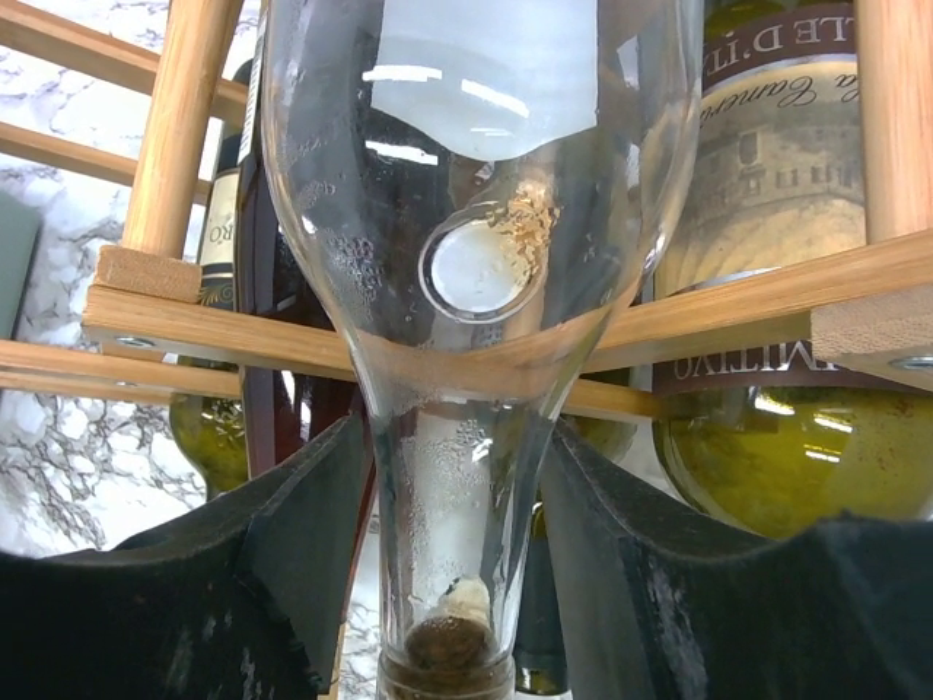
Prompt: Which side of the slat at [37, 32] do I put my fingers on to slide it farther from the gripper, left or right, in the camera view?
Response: right

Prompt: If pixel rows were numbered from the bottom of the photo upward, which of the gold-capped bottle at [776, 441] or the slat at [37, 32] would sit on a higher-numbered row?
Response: the slat

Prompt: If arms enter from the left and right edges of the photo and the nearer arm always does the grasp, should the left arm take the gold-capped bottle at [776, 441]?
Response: no

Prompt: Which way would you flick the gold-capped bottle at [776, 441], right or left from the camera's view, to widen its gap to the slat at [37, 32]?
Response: right

